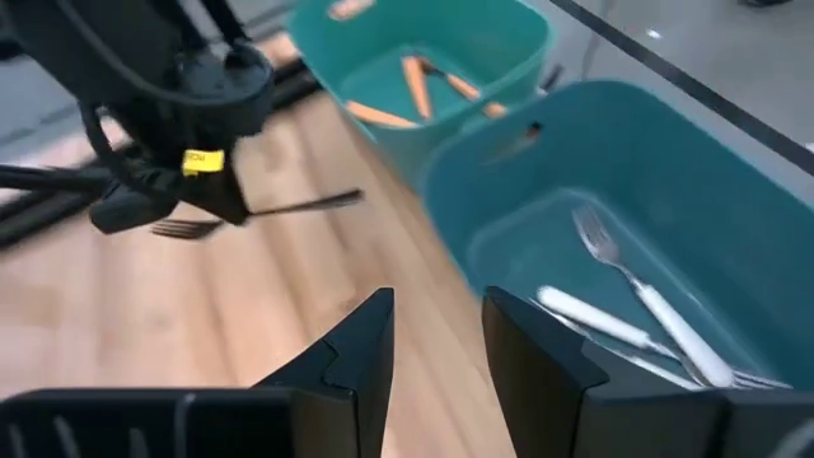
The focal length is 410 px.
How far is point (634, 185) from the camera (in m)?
0.343
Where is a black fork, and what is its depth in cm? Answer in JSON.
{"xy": [201, 230], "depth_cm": 47.7}
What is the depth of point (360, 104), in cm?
52.9
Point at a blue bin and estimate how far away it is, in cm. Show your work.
Pixel: (710, 228)
Opposite edges: (609, 312), (670, 108)
Size in the image = √((670 - 609)² + (312 - 108)²) = 213 px
Real size ≈ 16.1 cm
Depth = focal length × real size / size in the image = 410 × 16.1 / 213 = 31.0 cm
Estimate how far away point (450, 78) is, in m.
0.509
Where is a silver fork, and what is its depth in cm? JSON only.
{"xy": [710, 364], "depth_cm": 29.5}
